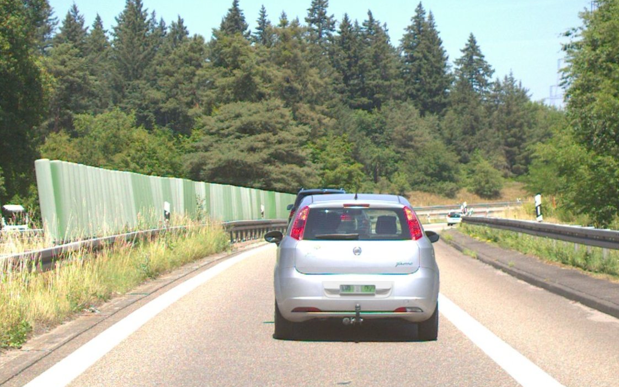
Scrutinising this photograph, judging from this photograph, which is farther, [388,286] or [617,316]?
[617,316]

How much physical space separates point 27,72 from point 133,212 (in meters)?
39.2

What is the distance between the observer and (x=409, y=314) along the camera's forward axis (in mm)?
17636

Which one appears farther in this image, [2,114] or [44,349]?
[2,114]

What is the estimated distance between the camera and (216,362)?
16717 millimetres

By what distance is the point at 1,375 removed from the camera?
15.3 metres

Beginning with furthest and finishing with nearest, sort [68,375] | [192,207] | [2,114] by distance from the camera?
[2,114] → [192,207] → [68,375]

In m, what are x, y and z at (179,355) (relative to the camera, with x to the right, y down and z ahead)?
(-1.19, 1.48, 17.36)

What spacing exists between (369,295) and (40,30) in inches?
2245

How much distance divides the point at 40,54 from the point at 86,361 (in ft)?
192

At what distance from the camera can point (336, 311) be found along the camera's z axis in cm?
1766

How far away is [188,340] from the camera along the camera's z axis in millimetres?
18999

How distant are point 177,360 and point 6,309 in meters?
1.73

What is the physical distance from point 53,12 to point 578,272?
44.4 meters

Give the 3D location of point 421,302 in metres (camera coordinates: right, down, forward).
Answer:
(1.05, 1.01, 17.67)

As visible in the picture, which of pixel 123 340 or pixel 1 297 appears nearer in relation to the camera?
pixel 1 297

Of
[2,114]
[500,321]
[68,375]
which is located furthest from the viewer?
[2,114]

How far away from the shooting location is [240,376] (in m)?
15.6

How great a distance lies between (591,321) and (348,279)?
5548mm

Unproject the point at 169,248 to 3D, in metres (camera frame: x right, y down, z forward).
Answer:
(-2.64, 1.03, 35.64)

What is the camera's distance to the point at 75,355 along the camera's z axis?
56.9ft

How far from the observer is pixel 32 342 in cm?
1778

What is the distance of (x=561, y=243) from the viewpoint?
42.1 meters
